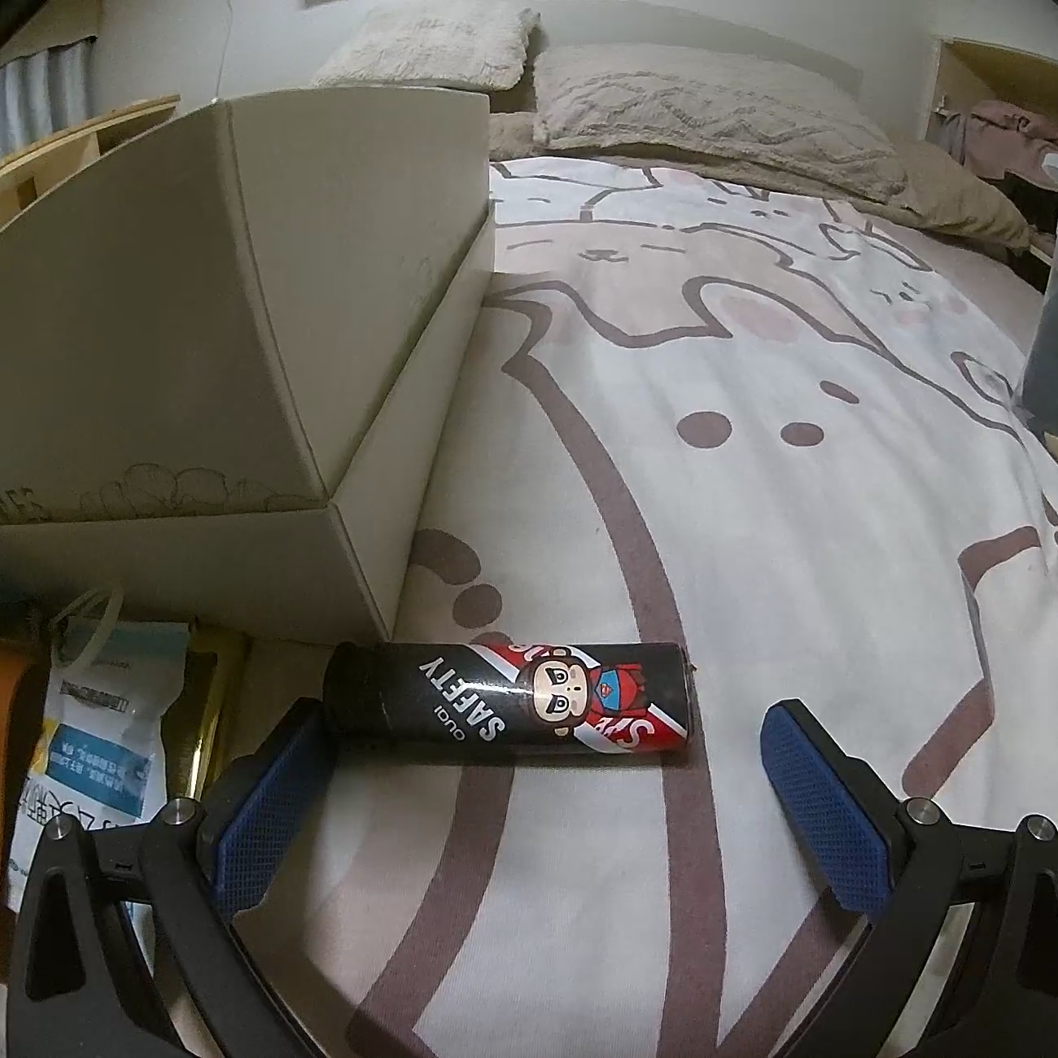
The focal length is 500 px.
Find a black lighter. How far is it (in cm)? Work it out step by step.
Position in the image: (515, 705)
Opposite edges: (507, 642), (507, 763)
Size in the image = 763 - 642 = 121 px
True size ≈ 2.6 cm
Distance from the camera = focal length · true size / size in the image = 500 · 2.6 / 121 = 10.7 cm
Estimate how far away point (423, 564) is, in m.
0.133
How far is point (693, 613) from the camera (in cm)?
12.2
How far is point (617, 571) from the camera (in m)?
0.130
